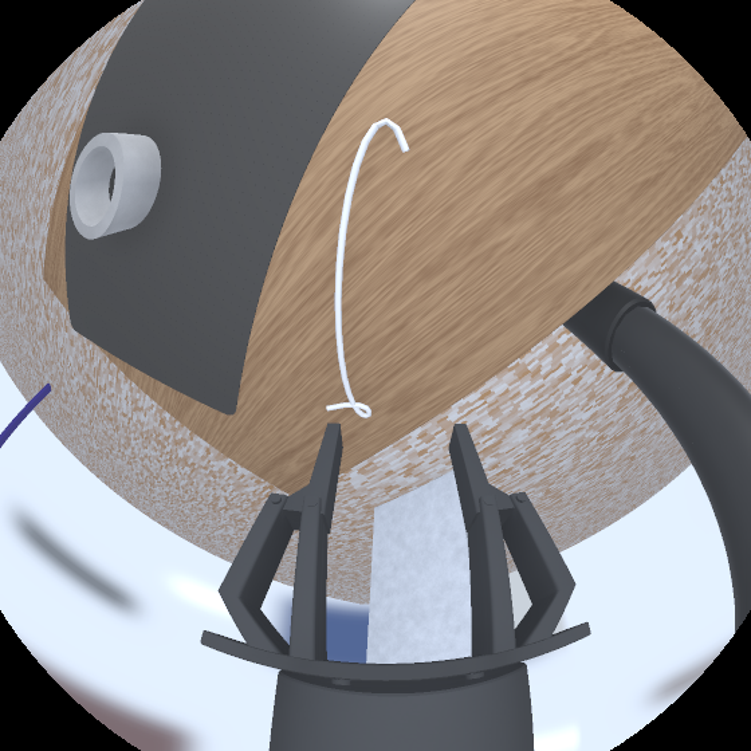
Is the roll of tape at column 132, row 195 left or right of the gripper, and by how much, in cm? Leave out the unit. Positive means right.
-21.7

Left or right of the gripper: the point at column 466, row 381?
right

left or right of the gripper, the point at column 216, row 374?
left

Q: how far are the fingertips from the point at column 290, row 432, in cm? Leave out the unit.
20.5

